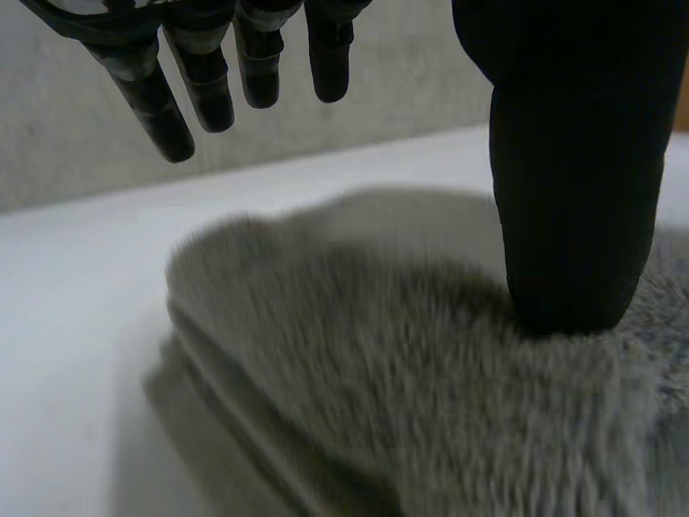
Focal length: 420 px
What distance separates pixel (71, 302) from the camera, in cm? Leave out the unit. 39.9
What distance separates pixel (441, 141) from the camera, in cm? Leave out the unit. 81.5
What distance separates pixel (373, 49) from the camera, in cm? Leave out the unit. 72.0
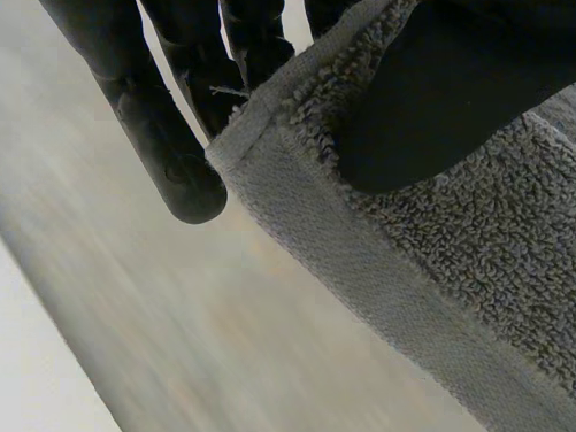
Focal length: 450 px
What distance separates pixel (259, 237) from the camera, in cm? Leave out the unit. 56.5
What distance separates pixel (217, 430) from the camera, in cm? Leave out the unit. 53.7
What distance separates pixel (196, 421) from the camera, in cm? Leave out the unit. 54.2
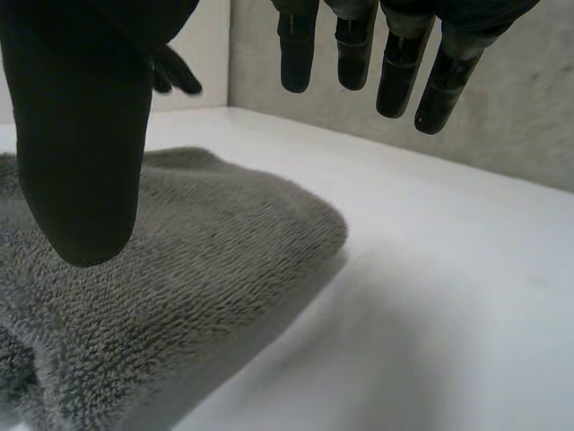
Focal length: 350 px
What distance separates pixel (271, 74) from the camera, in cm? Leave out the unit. 84.3
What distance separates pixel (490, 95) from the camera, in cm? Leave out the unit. 56.4
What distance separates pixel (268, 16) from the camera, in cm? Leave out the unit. 80.2
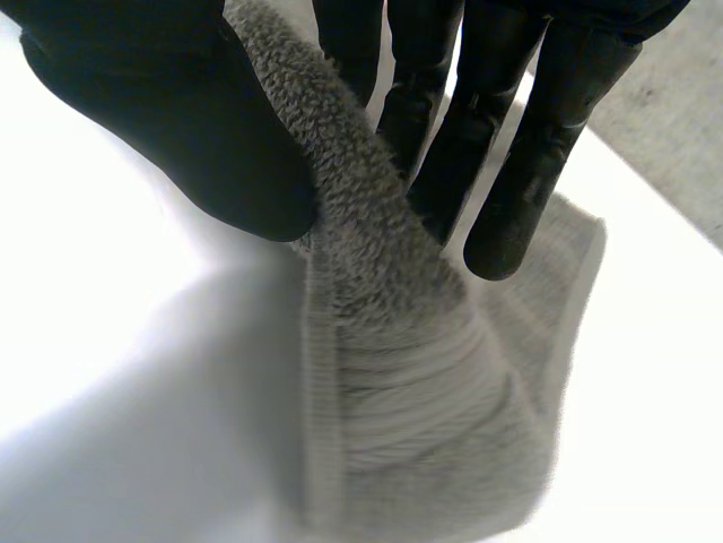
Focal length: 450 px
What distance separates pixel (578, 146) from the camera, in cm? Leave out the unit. 58.3
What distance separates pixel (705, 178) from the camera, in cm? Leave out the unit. 56.8
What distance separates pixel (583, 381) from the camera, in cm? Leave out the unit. 35.0
